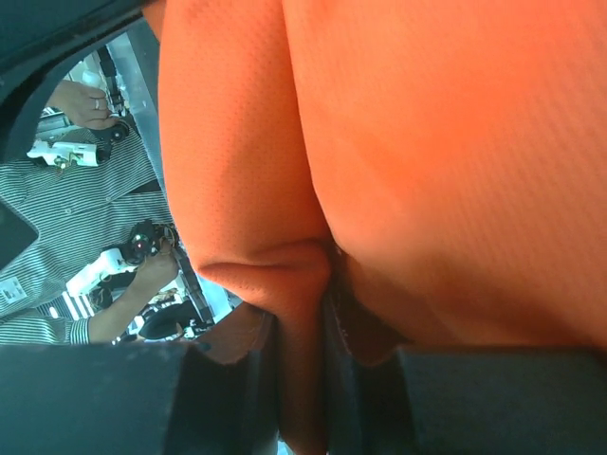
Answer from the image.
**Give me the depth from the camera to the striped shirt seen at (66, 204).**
Around 95.4 cm

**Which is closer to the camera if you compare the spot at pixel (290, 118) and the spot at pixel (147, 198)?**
The spot at pixel (290, 118)

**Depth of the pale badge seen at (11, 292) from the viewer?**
Around 91.5 cm

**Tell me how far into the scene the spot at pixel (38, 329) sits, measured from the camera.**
Around 87.6 cm

